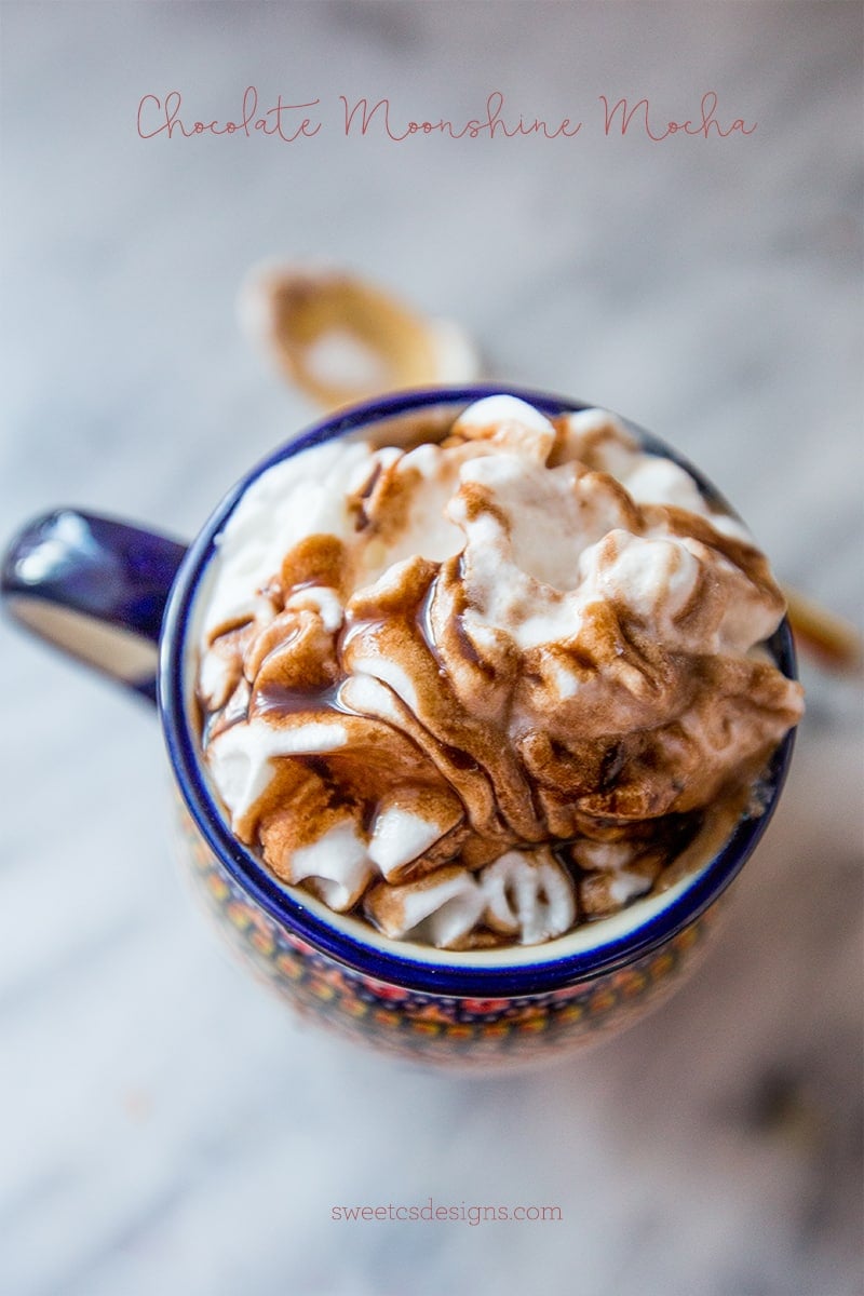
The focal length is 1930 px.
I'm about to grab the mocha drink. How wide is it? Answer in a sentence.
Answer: From the image, the width of the mocha drink is estimated at 7.5 cm.
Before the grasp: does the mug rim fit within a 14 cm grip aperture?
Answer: Yes
